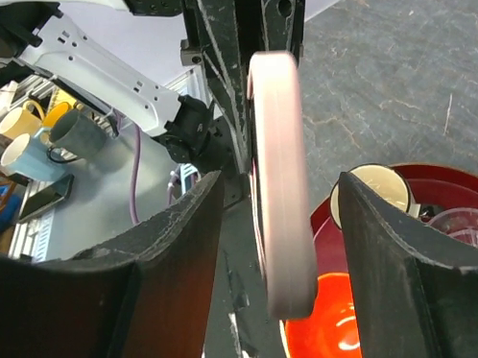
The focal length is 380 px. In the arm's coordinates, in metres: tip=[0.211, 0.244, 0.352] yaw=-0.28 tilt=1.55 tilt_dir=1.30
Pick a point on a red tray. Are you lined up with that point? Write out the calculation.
Red tray: pixel (446, 187)
Where the gripper would land, going straight down: (425, 334)
Error right in the picture ≈ 0.062 m
Error up in the picture ≈ 0.152 m
Picture right, in the arm's axes = (cos(yaw), sin(yaw)) = (cos(-0.28), sin(-0.28)) = (0.961, -0.276)
Picture up, in the arm's axes = (-sin(yaw), cos(yaw)) = (0.276, 0.961)
Move = error right * picture right + error up * picture up = 0.062 * (0.961, -0.276) + 0.152 * (0.276, 0.961) = (0.102, 0.129) m
Target = tip + move = (0.211, 0.244) + (0.102, 0.129) = (0.313, 0.373) m
Distance to move = sqrt(0.102^2 + 0.129^2) = 0.164 m
Lined up (within 0.02 m)? 0.164 >= 0.02, so no
